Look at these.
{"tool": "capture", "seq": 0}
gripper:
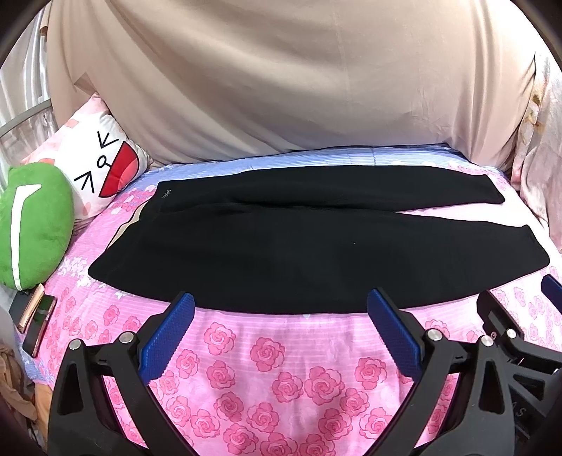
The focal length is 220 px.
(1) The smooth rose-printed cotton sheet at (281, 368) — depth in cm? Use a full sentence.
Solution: From where the picture was taken, the smooth rose-printed cotton sheet at (281, 368) is about 19.2 centimetres away.
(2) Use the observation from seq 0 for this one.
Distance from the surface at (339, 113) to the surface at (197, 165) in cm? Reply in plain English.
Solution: Straight-line distance, the surface at (197, 165) to the surface at (339, 113): 44.3 centimetres.
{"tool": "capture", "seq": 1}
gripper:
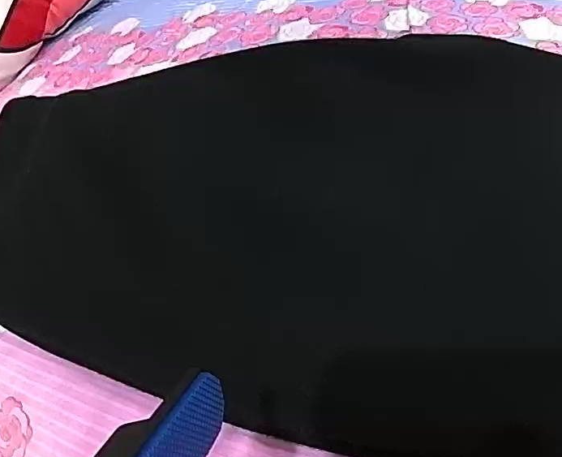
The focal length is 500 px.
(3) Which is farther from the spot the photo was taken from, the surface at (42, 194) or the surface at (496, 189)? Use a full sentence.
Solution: In this photo, of the surface at (42, 194) and the surface at (496, 189), the more distant one is the surface at (42, 194).
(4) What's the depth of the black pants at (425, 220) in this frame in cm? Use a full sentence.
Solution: The camera sees the black pants at (425, 220) at a depth of 20.9 centimetres.
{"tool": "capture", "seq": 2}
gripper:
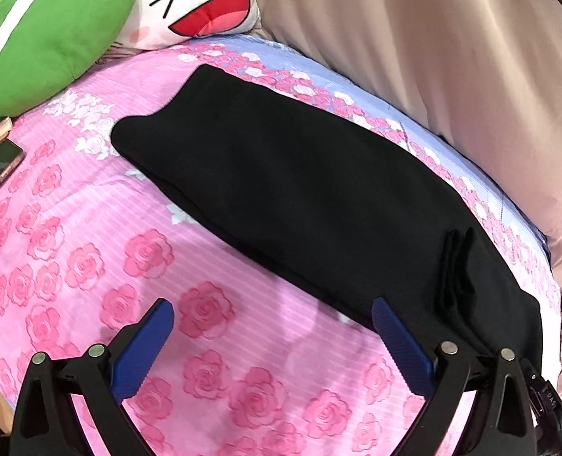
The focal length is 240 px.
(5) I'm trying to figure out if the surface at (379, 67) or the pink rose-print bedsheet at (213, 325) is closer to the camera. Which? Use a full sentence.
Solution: Between the surface at (379, 67) and the pink rose-print bedsheet at (213, 325), the one more in the foreground is the pink rose-print bedsheet at (213, 325).
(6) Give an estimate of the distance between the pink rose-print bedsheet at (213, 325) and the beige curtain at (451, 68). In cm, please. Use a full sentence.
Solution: The estimated distance from the beige curtain at (451, 68) to the pink rose-print bedsheet at (213, 325) is 50.0 centimetres.
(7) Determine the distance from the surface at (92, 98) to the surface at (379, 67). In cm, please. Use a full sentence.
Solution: The vector from the surface at (92, 98) to the surface at (379, 67) has a length of 50.3 centimetres.
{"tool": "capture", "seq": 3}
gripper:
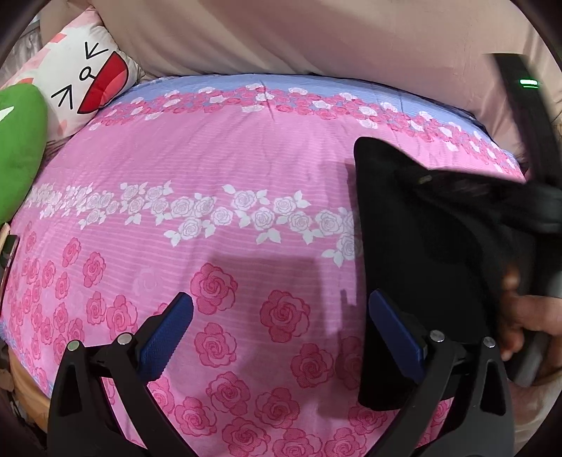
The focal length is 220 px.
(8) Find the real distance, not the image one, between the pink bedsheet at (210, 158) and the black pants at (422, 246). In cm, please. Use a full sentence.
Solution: The Euclidean distance from the pink bedsheet at (210, 158) to the black pants at (422, 246) measures 25.3 centimetres.
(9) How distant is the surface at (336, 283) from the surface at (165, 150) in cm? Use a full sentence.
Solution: Going straight from the surface at (165, 150) to the surface at (336, 283) covers 27.6 centimetres.
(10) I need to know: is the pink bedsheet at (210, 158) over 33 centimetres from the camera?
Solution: nope
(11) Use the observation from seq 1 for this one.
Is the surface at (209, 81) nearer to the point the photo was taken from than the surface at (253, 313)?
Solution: nope
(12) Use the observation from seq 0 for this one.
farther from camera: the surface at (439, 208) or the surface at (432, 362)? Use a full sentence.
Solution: Seen from the camera, of the surface at (439, 208) and the surface at (432, 362) the further one is the surface at (439, 208).
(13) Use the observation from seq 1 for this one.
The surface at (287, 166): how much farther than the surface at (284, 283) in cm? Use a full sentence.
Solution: From the camera, the surface at (287, 166) is more distant than the surface at (284, 283) by 4.1 centimetres.
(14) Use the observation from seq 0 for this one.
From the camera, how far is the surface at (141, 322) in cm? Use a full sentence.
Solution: The range from the camera to the surface at (141, 322) is 24.0 centimetres.
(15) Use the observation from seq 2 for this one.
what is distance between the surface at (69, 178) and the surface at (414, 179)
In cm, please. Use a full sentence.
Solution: Measured point to point, the surface at (69, 178) and the surface at (414, 179) are 37.6 centimetres apart.
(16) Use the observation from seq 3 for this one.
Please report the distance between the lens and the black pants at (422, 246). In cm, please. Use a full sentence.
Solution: The black pants at (422, 246) are at a depth of 16.4 centimetres.
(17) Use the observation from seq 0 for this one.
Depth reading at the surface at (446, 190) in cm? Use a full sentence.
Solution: From where the picture was taken, the surface at (446, 190) is about 36.8 centimetres away.
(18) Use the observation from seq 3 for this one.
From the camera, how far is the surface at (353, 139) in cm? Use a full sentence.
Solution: The range from the camera to the surface at (353, 139) is 28.6 centimetres.
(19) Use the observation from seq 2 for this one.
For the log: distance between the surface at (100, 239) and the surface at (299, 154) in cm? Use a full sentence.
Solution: The distance from the surface at (100, 239) to the surface at (299, 154) is 19.2 centimetres.
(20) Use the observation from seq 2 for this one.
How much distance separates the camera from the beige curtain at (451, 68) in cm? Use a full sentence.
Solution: The beige curtain at (451, 68) sits 27.7 centimetres from the camera.
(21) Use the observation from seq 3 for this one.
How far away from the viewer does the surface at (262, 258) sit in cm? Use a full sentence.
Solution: Looking through the camera, the surface at (262, 258) is about 18.0 centimetres away.
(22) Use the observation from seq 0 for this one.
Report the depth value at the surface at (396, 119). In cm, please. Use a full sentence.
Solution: The distance between the lens and the surface at (396, 119) is 42.1 centimetres.
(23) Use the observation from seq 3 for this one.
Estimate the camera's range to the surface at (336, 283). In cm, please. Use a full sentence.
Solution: The surface at (336, 283) is at a depth of 17.0 centimetres.
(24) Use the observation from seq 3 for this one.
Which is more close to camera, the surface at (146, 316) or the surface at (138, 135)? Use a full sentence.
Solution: Looking at the surface at (146, 316) and the surface at (138, 135), what sits nearer the lens is the surface at (146, 316).
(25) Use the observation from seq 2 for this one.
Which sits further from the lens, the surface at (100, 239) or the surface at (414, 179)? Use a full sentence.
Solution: For the surface at (414, 179) versus the surface at (100, 239), the deeper object is the surface at (414, 179).
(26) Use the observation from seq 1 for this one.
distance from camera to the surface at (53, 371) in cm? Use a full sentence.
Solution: The surface at (53, 371) appears at a camera distance of 23.5 centimetres.
